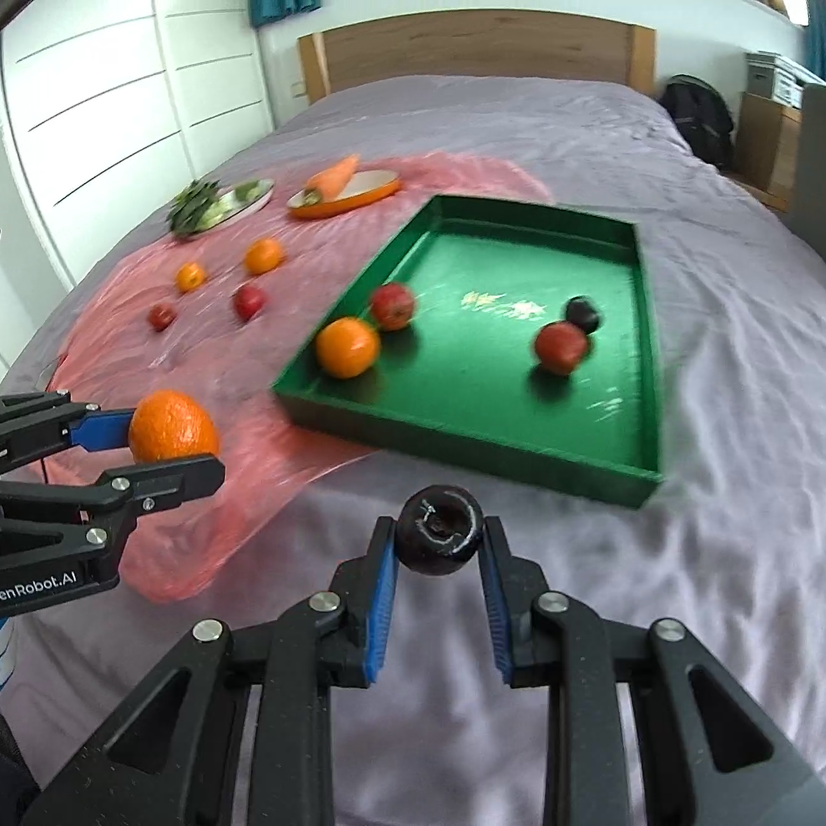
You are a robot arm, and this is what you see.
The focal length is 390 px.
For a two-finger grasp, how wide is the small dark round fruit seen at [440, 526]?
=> approximately 2.4 centimetres
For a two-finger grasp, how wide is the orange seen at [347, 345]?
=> approximately 4.1 centimetres
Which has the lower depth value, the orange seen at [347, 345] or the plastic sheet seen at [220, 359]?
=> the orange
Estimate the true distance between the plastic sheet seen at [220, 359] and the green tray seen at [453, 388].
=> approximately 19.1 centimetres
